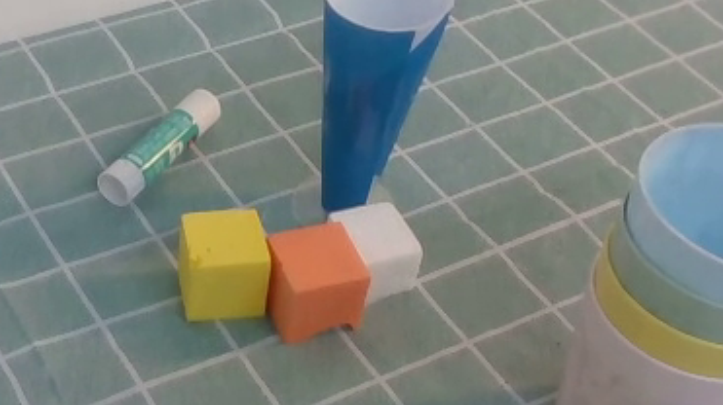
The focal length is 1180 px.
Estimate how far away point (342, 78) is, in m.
0.510
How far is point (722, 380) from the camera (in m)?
0.417
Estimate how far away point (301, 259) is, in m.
0.512
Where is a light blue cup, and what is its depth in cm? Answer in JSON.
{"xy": [720, 213], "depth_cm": 43.0}
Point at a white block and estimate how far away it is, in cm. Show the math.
Location: (380, 236)
Opposite edges: (363, 205), (401, 291)
Size in the image = √((401 - 363)² + (291 - 205)²) = 94 px
Actual size ≈ 4.3 cm
Distance = focal length × actual size / size in the image = 1180 × 4.3 / 94 = 54.0 cm
